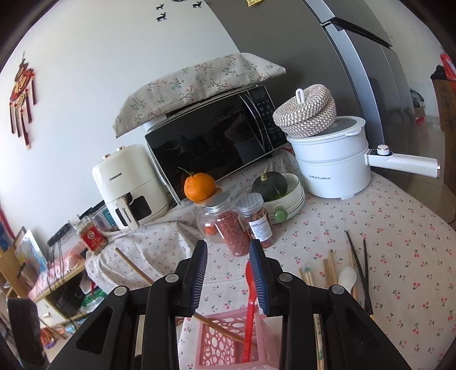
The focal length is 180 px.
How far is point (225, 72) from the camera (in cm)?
45.5
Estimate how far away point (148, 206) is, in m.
0.57
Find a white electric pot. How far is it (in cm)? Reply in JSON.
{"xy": [335, 159], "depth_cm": 34.1}
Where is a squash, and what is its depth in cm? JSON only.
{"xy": [200, 185], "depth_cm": 42.6}
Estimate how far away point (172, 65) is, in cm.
66.5
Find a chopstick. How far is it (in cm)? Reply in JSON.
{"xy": [208, 321], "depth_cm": 17.4}
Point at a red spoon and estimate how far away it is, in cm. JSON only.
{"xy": [249, 337], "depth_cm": 15.2}
